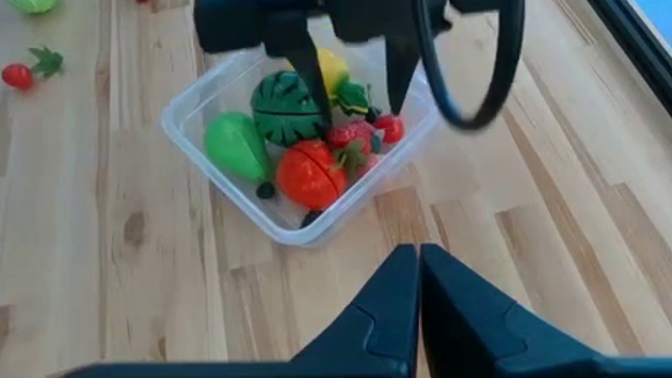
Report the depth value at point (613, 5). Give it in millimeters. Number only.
442

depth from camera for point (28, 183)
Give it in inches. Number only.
17.3

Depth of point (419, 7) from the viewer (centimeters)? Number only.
25.4

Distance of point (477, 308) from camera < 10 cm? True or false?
True

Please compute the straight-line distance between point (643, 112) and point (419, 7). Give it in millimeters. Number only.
271

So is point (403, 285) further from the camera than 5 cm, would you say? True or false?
True

